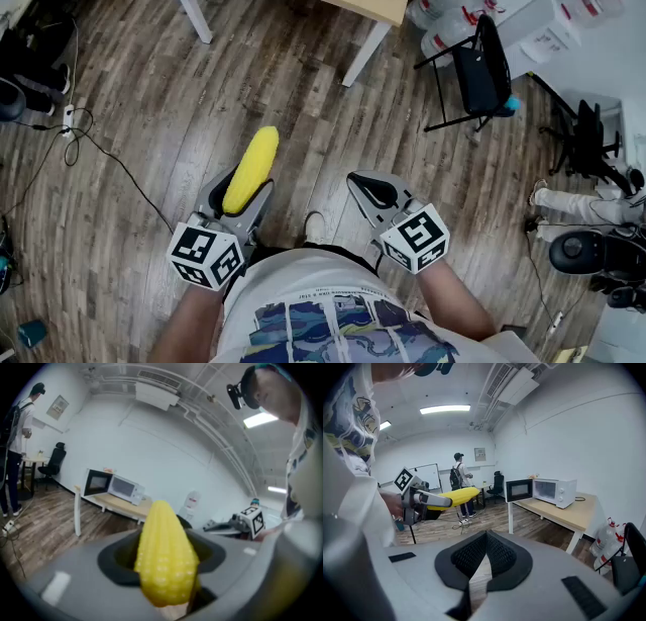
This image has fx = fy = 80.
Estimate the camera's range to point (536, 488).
I'd say 33.8 inches.
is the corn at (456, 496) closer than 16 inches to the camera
yes
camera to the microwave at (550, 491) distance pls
Roughly 27.4 inches.
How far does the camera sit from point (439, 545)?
I'd estimate 2.6 inches.
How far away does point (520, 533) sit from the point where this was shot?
Close to 50.4 inches.
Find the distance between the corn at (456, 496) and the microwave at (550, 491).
Approximately 35.6 inches.
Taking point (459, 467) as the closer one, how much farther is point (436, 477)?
32.2 inches behind.
